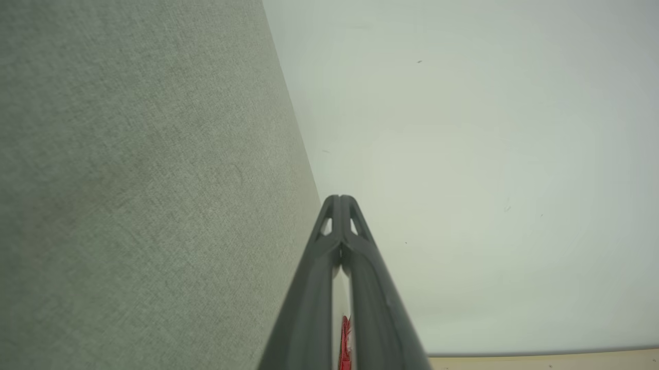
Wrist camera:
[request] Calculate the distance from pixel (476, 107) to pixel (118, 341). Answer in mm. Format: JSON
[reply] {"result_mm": 698}
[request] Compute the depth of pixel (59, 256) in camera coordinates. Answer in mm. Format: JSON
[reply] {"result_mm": 102}
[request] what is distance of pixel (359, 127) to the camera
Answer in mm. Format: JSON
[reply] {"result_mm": 624}
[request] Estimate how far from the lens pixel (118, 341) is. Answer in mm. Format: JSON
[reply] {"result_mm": 122}
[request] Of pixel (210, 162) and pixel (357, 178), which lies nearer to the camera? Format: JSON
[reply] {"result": "pixel (210, 162)"}
